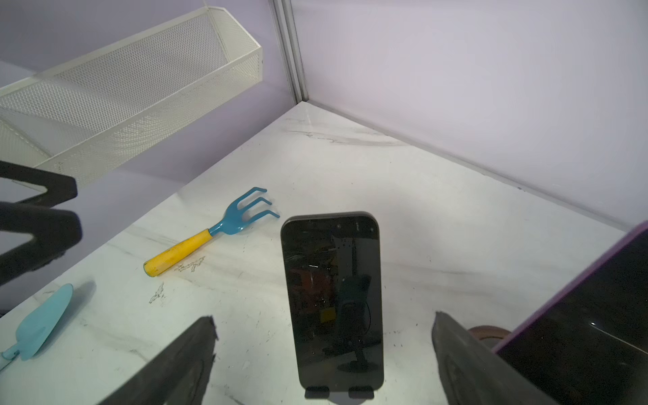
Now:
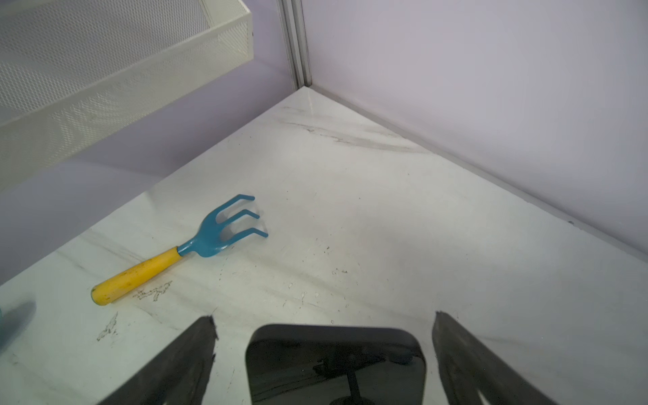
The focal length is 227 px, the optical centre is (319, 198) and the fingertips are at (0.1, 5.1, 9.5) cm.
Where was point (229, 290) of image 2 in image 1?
[252, 258]
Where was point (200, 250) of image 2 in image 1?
[227, 230]
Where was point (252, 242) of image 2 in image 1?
[267, 222]
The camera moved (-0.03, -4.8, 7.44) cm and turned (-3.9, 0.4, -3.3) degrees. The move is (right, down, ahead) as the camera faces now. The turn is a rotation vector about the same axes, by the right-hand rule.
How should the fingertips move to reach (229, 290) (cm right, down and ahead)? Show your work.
Match in image 1: (252, 258)
Lens distortion: small
Without the rotation = (252, 258) rotated by (3.9, -0.4, 3.3) degrees = (248, 238)
Shift in y = 238 − 290 = -52 px
Pixels from centre = 238 − 198 = 40 px
Depth = (focal length × move down − pixels from centre × move ahead) / shift = (227 × (-4.8) − 40 × 7.44) / (-52) = (-1089.6 − 297.6) / (-52) = -1387.2 / (-52) = 26.7 cm
Right of the camera ≈ -10.6 cm
Down from the camera ≈ 10.2 cm
From the fingertips = (right, down, depth) − fingertips = (-10.6, 10.2, 26.7) − (0.1, 5.1, 9.5) = (-10.7, 5.1, 17.2) cm
Between the fingers? no
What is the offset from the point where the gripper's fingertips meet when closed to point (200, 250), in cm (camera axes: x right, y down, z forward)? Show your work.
Match in image 1: (227, 230)
Lens distortion: small
Without the rotation = (227, 230) rotated by (3.9, -0.4, 3.3) degrees = (225, 209)
Shift in y = 209 − 250 = -41 px
Pixels from centre = 209 − 198 = 11 px
Depth = (focal length × move down − pixels from centre × move ahead) / shift = (227 × (-4.8) − 11 × 7.44) / (-41) = (-1089.6 − 81.84) / (-41) = -1171.44 / (-41) = 28.6 cm
Right of the camera ≈ -15.1 cm
Down from the camera ≈ 6.2 cm
From the fingertips = (right, down, depth) − fingertips = (-15.1, 6.2, 28.6) − (0.1, 5.1, 9.5) = (-15.2, 1.1, 19.1) cm
Between the fingers? no
